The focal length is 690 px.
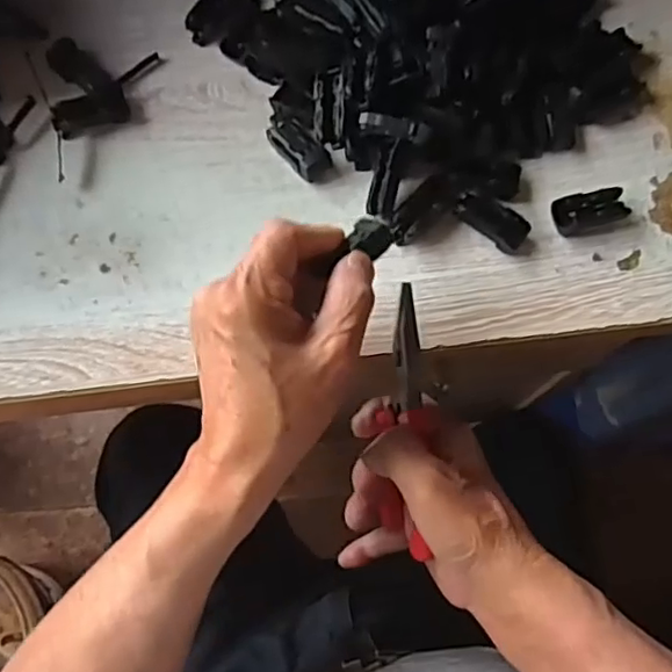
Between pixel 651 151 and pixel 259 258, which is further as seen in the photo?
pixel 651 151

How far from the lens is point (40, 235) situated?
42.8 centimetres

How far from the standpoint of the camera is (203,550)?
317 mm

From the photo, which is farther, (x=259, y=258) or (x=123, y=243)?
(x=123, y=243)

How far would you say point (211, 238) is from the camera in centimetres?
43.8

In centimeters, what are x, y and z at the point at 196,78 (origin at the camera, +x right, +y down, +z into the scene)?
(-9.4, -17.2, 47.4)

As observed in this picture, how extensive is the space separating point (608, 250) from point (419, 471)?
0.653ft

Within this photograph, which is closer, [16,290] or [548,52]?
[16,290]

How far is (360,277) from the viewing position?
33.9 centimetres

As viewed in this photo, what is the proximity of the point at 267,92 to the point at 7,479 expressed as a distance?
88.4 cm

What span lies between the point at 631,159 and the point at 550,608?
29.4 cm

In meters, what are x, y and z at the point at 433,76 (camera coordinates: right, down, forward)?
(0.059, -0.157, 0.435)

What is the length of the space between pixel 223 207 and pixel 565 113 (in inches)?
9.06

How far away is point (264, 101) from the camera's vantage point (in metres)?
0.468

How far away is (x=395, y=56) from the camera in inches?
17.36

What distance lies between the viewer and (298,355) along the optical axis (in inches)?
12.44

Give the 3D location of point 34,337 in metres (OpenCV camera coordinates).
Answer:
(-0.180, 0.001, 0.407)

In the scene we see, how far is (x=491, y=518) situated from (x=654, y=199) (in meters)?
0.244

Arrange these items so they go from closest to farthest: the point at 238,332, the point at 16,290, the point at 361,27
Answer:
the point at 238,332 → the point at 16,290 → the point at 361,27

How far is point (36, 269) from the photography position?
0.421 m

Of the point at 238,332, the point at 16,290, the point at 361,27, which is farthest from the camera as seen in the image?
the point at 361,27

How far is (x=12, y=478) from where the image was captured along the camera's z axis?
1.092m

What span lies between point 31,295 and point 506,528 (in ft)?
1.005
